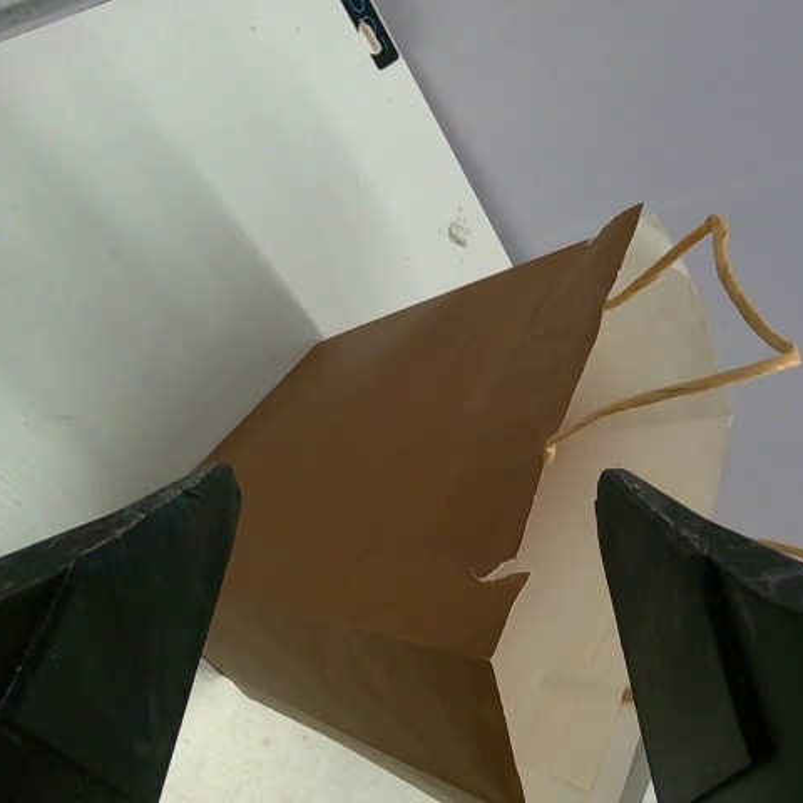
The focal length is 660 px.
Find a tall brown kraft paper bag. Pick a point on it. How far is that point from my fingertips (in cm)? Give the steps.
Where the fingertips would meet: at (413, 481), depth ≈ 14.9 cm
Tall brown kraft paper bag: at (414, 601), depth ≈ 21.3 cm
Ahead = object depth - fingertip depth = 21.3 - 14.9 = 6.4 cm
Right of the fingertips ≈ -0.2 cm
Down from the fingertips ≈ 4.6 cm
Straight-line distance = sqrt(ahead^2 + right^2 + down^2) = sqrt(6.4^2 + (-0.2)^2 + 4.6^2) = 7.9 cm
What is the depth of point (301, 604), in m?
0.247
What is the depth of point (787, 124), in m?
0.474
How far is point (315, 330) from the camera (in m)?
0.484
